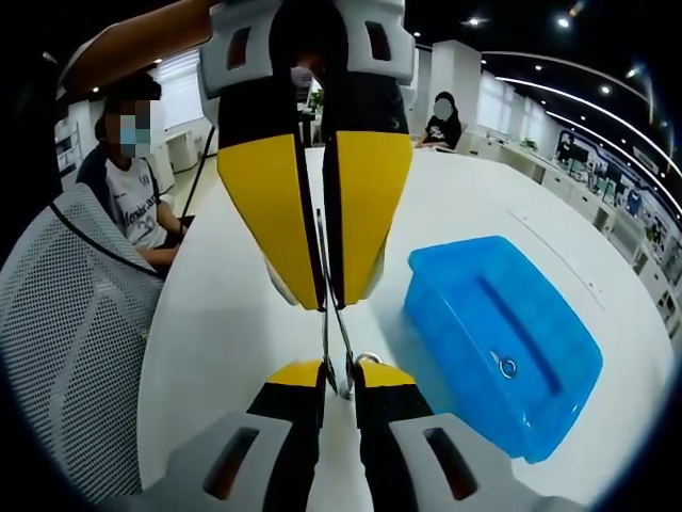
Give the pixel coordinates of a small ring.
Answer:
(369, 354)

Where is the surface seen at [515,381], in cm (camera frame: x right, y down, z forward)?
(13.5, 9.4, 12.0)

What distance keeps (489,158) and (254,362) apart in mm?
3400

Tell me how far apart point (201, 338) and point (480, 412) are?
0.668ft

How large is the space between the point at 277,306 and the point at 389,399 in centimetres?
13.2

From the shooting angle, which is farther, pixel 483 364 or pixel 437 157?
pixel 437 157

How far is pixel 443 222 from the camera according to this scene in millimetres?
300

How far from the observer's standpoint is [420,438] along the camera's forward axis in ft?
0.152

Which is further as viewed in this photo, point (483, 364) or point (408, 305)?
point (408, 305)

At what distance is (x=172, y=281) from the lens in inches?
7.54

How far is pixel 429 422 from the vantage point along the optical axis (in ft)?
0.174

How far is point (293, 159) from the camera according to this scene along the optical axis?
0.048m

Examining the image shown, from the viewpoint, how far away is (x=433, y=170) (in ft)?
1.660

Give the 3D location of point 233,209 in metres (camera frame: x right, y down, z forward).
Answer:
(-0.167, -0.079, 0.310)

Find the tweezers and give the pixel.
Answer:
(326, 339)

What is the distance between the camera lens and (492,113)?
128.93 inches

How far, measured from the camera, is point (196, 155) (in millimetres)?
3261

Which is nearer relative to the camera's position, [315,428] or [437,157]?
[315,428]

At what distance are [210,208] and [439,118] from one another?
228.7 cm
